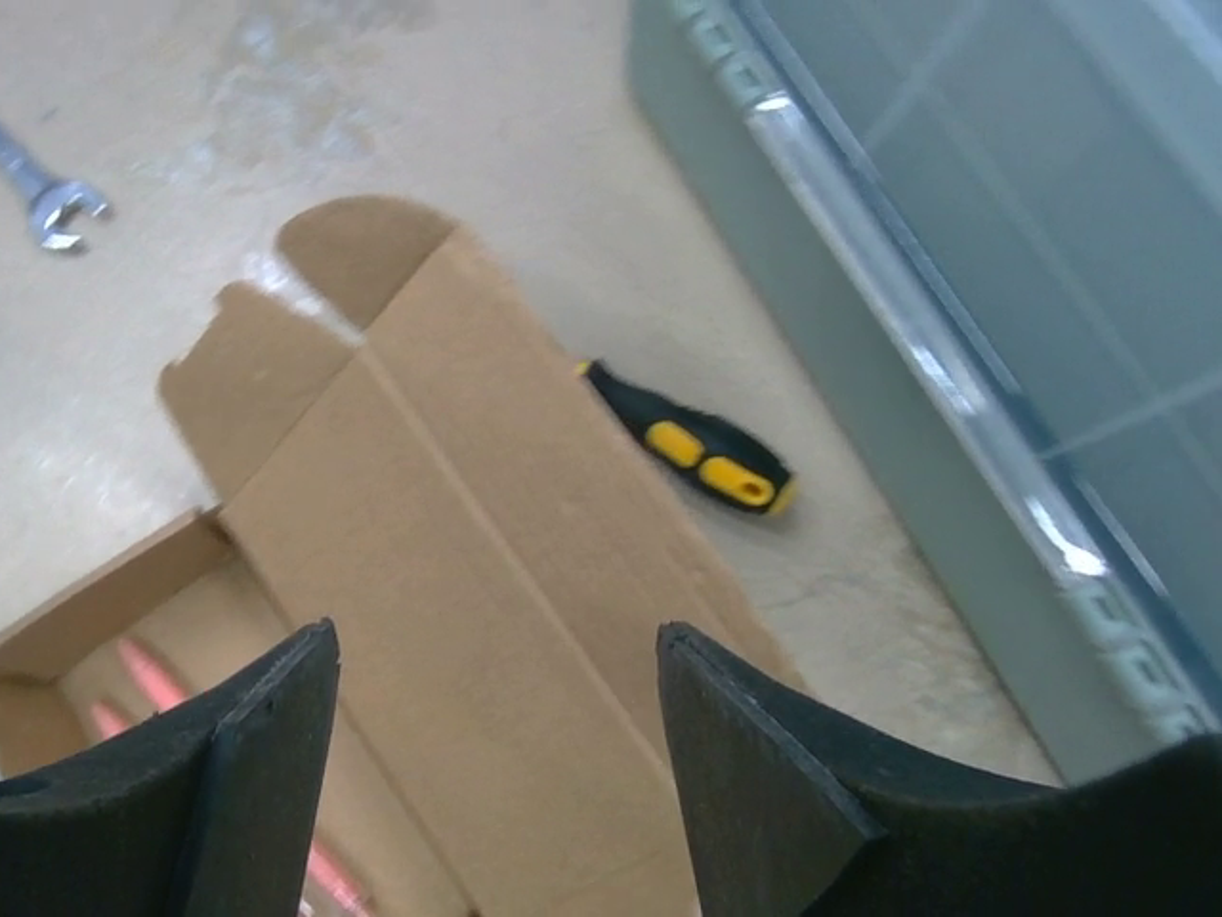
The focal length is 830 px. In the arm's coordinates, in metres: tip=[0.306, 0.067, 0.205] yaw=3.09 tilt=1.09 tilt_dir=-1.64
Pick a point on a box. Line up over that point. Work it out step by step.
Box: pixel (445, 514)
Where the gripper would land: (491, 652)
Error right in the image ≈ -0.014 m
Error up in the image ≈ 0.039 m
Image right, in the arm's axes = (cos(yaw), sin(yaw)) = (cos(3.09), sin(3.09)) = (-0.999, 0.052)
Image up, in the arm's axes = (-sin(yaw), cos(yaw)) = (-0.052, -0.999)
Move = error right * image right + error up * image up = -0.014 * (-0.999, 0.052) + 0.039 * (-0.052, -0.999) = (0.012, -0.040) m
Target = tip + move = (0.306, 0.067) + (0.012, -0.040) = (0.318, 0.027) m
Length of the move = sqrt(0.012^2 + (-0.040)^2) = 0.042 m
Already lined up (within 0.02 m)? 0.042 >= 0.02, so no
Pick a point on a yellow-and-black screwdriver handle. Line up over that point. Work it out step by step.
Yellow-and-black screwdriver handle: pixel (699, 444)
Where the gripper would land: (491, 652)
Error right in the image ≈ 0.085 m
Error up in the image ≈ 0.086 m
Image right, in the arm's axes = (cos(yaw), sin(yaw)) = (cos(3.09), sin(3.09)) = (-0.999, 0.052)
Image up, in the arm's axes = (-sin(yaw), cos(yaw)) = (-0.052, -0.999)
Move = error right * image right + error up * image up = 0.085 * (-0.999, 0.052) + 0.086 * (-0.052, -0.999) = (-0.089, -0.081) m
Target = tip + move = (0.306, 0.067) + (-0.089, -0.081) = (0.217, -0.014) m
Length of the move = sqrt((-0.089)^2 + (-0.081)^2) = 0.120 m
Already lined up (within 0.02 m)? 0.120 >= 0.02, so no
